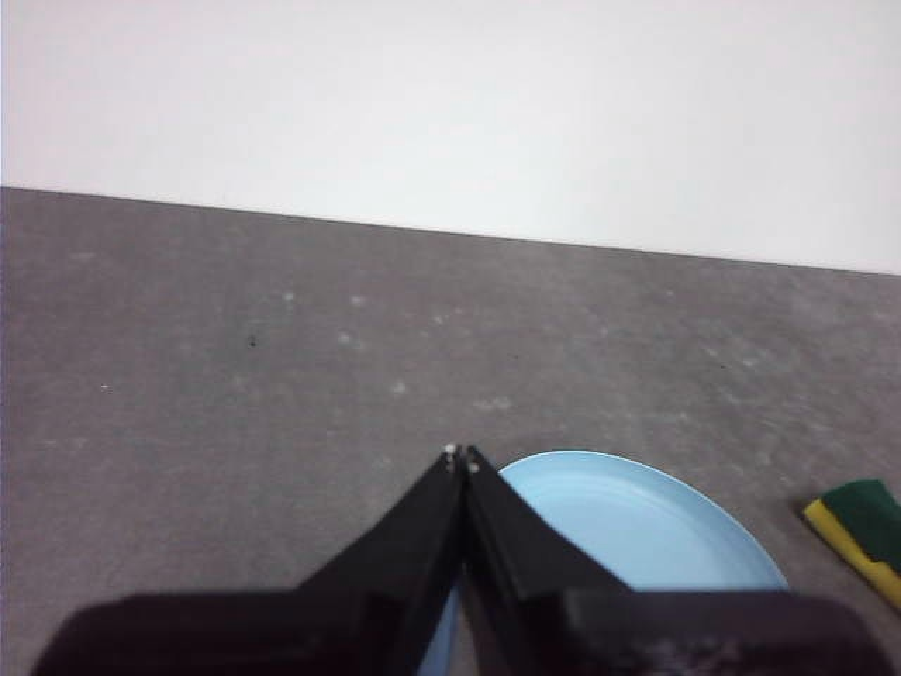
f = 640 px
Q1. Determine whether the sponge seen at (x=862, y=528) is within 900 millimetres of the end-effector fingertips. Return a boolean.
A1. true

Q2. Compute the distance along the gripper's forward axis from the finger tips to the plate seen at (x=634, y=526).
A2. ~24.5 centimetres

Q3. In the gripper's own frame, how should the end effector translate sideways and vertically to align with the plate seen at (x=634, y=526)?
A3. 11.6 centimetres right, 19.7 centimetres down

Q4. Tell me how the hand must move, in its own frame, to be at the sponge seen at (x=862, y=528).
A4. 27.3 centimetres right, 20.3 centimetres down, 25.0 centimetres forward

